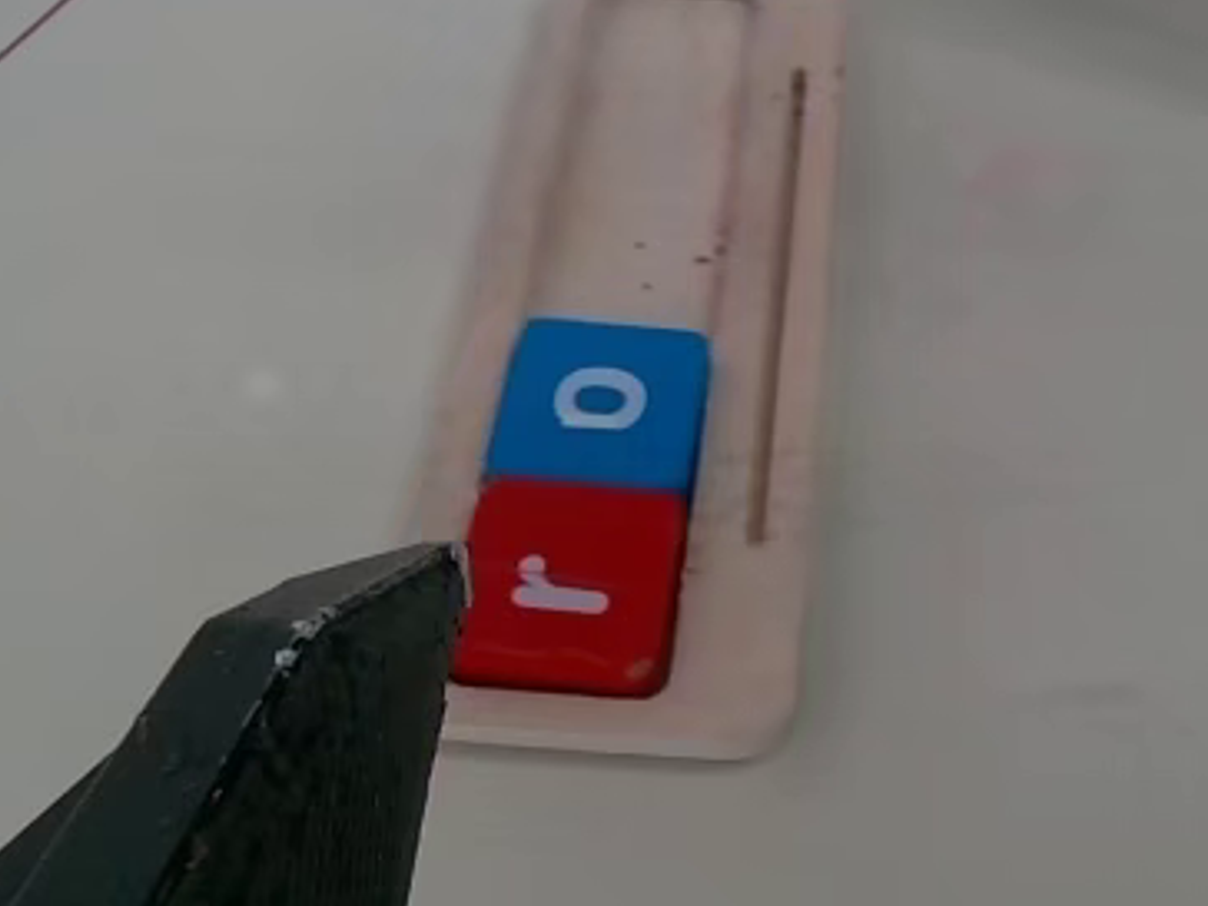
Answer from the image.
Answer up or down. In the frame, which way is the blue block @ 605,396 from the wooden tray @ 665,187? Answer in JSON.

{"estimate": "down"}

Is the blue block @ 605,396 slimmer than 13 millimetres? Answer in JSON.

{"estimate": false}

